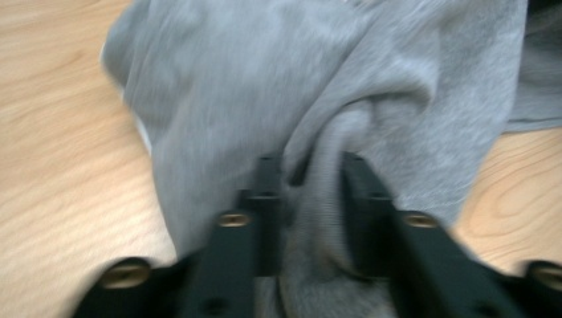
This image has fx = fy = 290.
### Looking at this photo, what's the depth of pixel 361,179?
8.7 centimetres

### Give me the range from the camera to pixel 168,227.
12.0 centimetres

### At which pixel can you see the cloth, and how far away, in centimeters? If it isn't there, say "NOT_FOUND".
265,80, 10.8 centimetres

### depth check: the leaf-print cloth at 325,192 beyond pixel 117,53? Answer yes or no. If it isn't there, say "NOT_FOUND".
NOT_FOUND

